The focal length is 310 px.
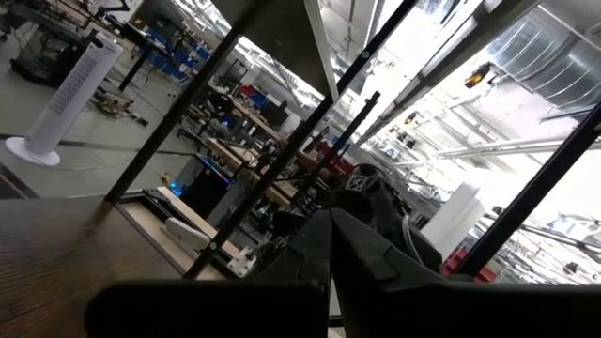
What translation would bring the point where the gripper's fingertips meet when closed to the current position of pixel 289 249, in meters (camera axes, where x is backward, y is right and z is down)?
(0.035, -0.013, 0.000)

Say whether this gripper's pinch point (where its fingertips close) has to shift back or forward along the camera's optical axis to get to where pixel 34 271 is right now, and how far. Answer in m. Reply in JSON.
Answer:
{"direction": "forward", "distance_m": 0.186}

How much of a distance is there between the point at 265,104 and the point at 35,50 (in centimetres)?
227.8

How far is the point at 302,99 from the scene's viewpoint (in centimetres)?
388.1

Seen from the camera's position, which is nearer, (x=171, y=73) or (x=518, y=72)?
(x=518, y=72)

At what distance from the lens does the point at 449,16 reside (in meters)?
2.360

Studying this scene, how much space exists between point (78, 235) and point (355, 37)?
171.63 inches

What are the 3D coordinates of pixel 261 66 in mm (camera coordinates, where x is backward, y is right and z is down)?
(-4001, -539, -1384)

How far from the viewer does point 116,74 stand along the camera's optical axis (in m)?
3.628

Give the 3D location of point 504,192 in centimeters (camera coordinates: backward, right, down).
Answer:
(-343.2, 230.1, 23.6)

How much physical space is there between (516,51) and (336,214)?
8.180 feet

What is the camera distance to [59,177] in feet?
6.083

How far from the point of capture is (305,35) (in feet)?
0.863

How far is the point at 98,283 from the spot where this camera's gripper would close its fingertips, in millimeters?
341

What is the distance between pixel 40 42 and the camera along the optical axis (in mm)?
2627

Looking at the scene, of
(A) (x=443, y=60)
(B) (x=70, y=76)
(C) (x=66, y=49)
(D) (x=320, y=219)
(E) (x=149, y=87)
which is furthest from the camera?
(E) (x=149, y=87)

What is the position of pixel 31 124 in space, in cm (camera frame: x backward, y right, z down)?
(-210.9, -189.8, -32.8)

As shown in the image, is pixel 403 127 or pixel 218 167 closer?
pixel 218 167

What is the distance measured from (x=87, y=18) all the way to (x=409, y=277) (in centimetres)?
357.7

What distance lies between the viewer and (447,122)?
12.491 ft

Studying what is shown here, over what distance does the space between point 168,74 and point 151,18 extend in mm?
735

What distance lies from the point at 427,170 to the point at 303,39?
4128 millimetres

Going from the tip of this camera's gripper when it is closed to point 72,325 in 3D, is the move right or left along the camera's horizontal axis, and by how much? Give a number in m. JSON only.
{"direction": "left", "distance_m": 0.221}

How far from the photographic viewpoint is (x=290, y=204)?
6.346 feet

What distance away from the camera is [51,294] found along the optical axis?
0.947ft

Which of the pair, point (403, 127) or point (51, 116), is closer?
point (51, 116)

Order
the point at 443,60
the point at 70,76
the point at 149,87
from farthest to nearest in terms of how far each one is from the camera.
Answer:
1. the point at 149,87
2. the point at 443,60
3. the point at 70,76
